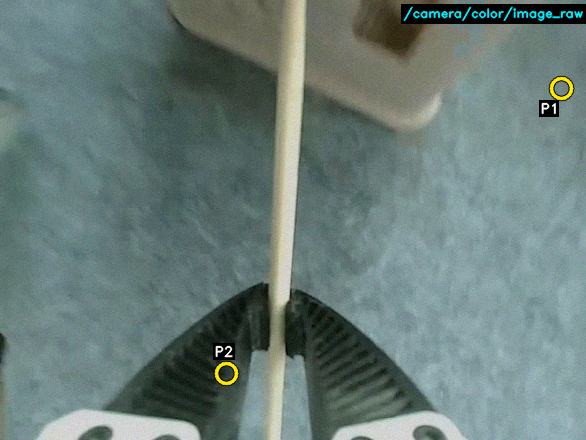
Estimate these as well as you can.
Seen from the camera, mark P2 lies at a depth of 9 centimeters.
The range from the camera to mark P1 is 21 centimeters.
